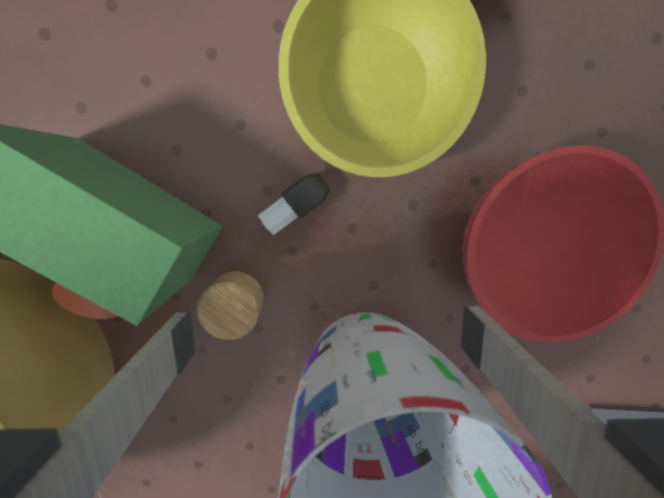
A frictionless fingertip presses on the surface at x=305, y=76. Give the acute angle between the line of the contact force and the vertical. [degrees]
47 degrees.
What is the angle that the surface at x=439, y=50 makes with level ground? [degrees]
46 degrees.
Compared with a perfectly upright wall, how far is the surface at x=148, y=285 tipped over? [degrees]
90 degrees.
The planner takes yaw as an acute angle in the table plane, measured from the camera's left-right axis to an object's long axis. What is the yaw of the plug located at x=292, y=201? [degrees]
36 degrees.
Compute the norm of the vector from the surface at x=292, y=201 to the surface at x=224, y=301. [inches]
2 inches.
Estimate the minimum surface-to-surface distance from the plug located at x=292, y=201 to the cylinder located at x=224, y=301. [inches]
1 inch.
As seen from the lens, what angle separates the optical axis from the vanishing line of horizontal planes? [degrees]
78 degrees.
